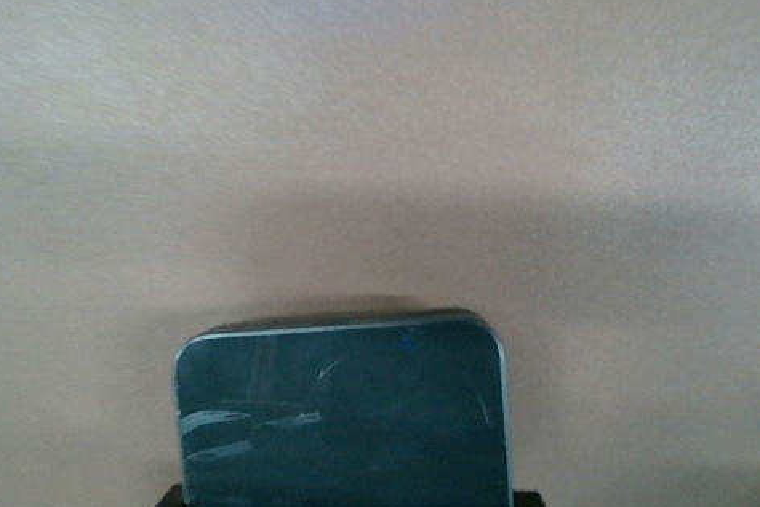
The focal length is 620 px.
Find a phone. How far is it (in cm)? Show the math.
Pixel: (346, 437)
Endpoints: (188, 504), (509, 486)
Size in pixels = sqrt((509 - 188)^2 + (504 - 486)^2) = 322 px
Actual size: about 7.3 cm
Depth = focal length * actual size / size in pixels = 620 * 7.3 / 322 = 14.1 cm
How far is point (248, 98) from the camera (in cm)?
15.3
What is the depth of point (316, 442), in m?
0.14
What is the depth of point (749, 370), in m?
0.17
